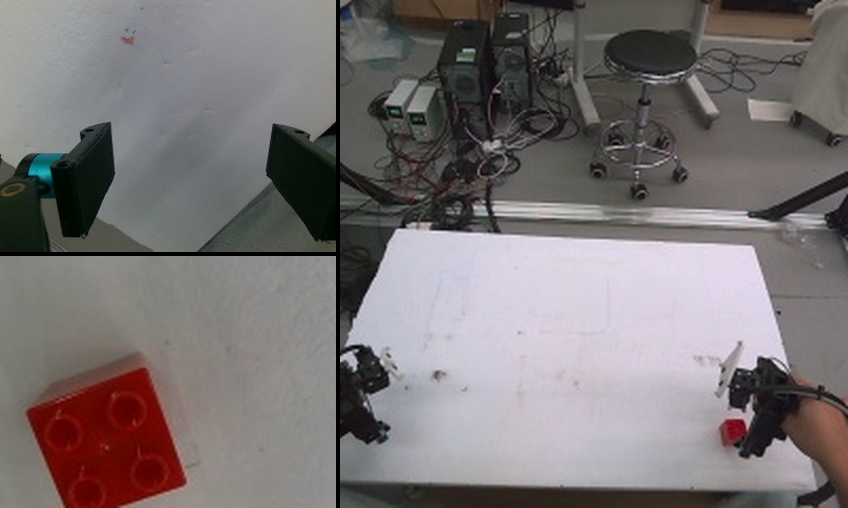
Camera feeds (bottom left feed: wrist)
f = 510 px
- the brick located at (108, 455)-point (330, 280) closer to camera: The brick located at (108, 455)
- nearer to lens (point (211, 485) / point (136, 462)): Point (136, 462)
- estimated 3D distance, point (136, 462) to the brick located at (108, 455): 0.7 centimeters
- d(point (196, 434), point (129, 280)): 5.2 centimeters
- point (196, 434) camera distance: 16.4 centimeters
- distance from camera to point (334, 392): 16.8 centimeters
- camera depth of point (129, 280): 15.5 centimeters
